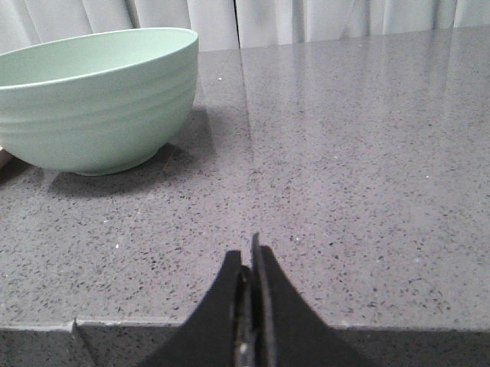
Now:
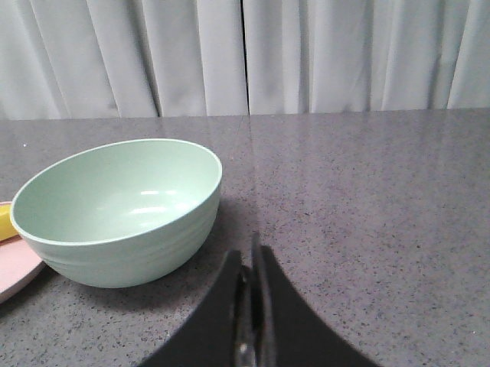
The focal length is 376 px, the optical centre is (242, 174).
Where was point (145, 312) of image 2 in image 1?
[114, 196]
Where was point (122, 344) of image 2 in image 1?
[83, 223]
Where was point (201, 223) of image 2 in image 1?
[173, 87]
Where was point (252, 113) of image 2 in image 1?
[243, 47]
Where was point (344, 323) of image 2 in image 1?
[346, 190]
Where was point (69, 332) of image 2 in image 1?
[23, 218]
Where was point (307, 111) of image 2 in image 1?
[302, 41]
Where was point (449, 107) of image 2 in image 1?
[455, 26]
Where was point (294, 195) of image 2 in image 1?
[288, 99]
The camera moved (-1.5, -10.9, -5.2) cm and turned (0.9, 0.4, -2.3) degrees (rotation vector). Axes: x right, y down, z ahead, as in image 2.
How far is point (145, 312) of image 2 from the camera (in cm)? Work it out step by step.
Match in image 1: (114, 196)
Lens distortion: small
Without the rotation = (114, 196) rotated by (-0.9, -0.4, 2.3) degrees = (110, 197)
Shift in y = 197 - 312 = -115 px
Pixels from centre = 197 - 174 = 23 px
Depth = (focal length * move down - pixels from centre * move ahead) / shift = (376 * (-10.9) - 23 * (-5.2)) / (-115) = (-4098.4 - (-119.6)) / (-115) = -3978.8 / (-115) = 34.6 cm
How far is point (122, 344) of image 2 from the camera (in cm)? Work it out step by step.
Match in image 1: (83, 223)
Lens distortion: small
Without the rotation = (83, 223) rotated by (-0.9, -0.4, 2.3) degrees = (78, 223)
Shift in y = 223 - 344 = -121 px
Pixels from centre = 223 - 174 = 49 px
Depth = (focal length * move down - pixels from centre * move ahead) / shift = (376 * (-10.9) - 49 * (-5.2)) / (-121) = (-4098.4 - (-254.8)) / (-121) = -3843.6 / (-121) = 31.8 cm
